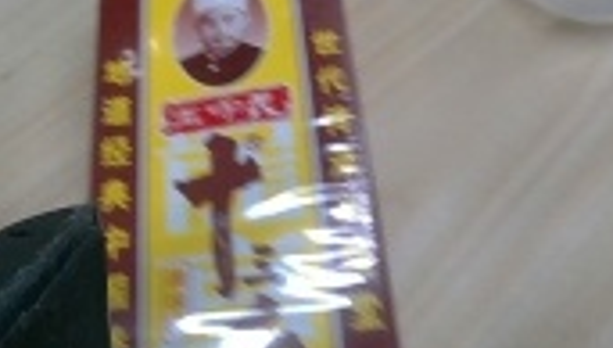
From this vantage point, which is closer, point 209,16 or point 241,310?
point 241,310

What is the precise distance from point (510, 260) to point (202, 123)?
75mm

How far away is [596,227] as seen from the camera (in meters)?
0.174

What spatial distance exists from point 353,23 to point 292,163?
6.6 centimetres

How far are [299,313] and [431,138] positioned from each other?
66mm

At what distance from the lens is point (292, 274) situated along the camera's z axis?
150 millimetres

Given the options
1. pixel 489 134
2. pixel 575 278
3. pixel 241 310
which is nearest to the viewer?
pixel 241 310

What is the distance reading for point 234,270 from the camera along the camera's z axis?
0.151 meters

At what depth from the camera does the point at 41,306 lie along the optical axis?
0.258 feet

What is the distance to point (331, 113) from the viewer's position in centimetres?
16.7

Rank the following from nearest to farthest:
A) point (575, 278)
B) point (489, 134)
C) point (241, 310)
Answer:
point (241, 310), point (575, 278), point (489, 134)

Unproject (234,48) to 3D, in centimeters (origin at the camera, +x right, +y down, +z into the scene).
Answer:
(-1.6, -2.8, 17.8)

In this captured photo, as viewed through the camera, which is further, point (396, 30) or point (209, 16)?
point (396, 30)

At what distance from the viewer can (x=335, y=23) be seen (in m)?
0.179

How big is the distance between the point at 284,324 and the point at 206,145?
0.144 ft

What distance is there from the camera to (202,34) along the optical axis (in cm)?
18.1

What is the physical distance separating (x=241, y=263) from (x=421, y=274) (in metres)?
0.044

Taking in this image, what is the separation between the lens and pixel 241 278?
15.0cm

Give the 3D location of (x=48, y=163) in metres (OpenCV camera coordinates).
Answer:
(-0.065, -0.003, 0.201)

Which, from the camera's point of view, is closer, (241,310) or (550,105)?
(241,310)

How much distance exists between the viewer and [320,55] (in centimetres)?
17.5

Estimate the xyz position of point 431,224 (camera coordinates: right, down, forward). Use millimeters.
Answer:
(29, 12, 179)
